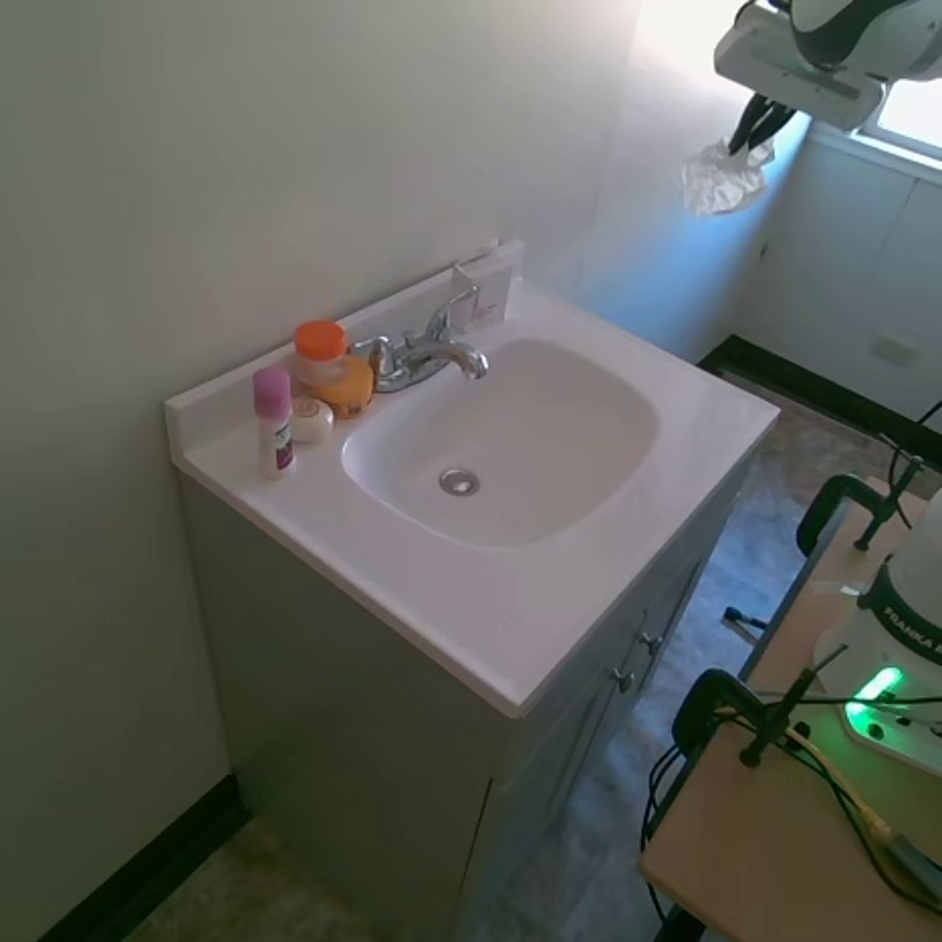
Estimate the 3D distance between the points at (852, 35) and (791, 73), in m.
0.204
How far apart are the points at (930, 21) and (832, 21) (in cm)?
9.5
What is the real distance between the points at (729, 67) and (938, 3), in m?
0.236
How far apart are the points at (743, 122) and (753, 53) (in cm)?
10.4
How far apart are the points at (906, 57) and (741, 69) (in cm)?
20.7
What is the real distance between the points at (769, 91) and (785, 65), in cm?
3.4
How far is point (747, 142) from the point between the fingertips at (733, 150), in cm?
2.9
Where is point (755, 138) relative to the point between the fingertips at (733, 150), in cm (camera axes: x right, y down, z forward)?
1.7, 0.0, -3.5
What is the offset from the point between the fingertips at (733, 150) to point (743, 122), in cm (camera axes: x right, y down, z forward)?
0.0, -1.7, -4.2
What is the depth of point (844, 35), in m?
0.699
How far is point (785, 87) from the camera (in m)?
0.909
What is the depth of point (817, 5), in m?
0.700
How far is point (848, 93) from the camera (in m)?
0.908
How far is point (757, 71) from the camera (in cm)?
89.6
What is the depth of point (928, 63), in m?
0.740
